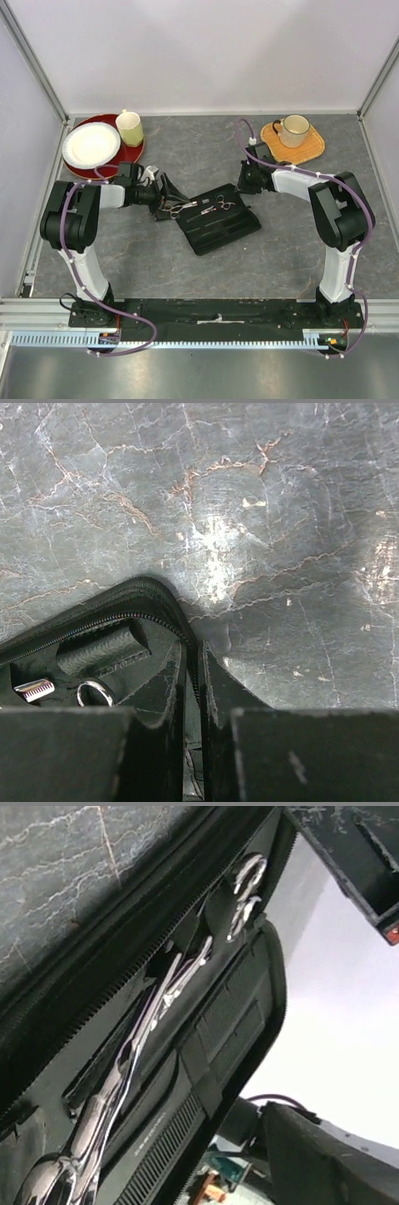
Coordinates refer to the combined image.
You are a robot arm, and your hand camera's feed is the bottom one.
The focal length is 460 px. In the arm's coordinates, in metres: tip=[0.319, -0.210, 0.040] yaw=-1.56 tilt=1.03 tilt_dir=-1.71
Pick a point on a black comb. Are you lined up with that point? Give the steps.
Black comb: pixel (157, 1163)
Where the gripper would land if lowered straight down: (111, 1089)
Offset right in the picture ≈ 0.015 m
Offset up in the picture ≈ -0.101 m
Picture right, in the arm's axes = (cos(yaw), sin(yaw)) = (cos(-1.56), sin(-1.56)) = (0.011, -1.000)
Picture up, in the arm's axes = (-sin(yaw), cos(yaw)) = (1.000, 0.011)
Move = offset right × picture right + offset up × picture up = 0.015 × (0.011, -1.000) + (-0.101) × (1.000, 0.011) = (-0.101, -0.016) m
New position = tip + move = (0.319, -0.210) + (-0.101, -0.016) = (0.218, -0.226) m
Length of the move = √((-0.101)² + (-0.016)²) = 0.102 m
Lined up (within 0.02 m)? 0.102 ≥ 0.02, so no
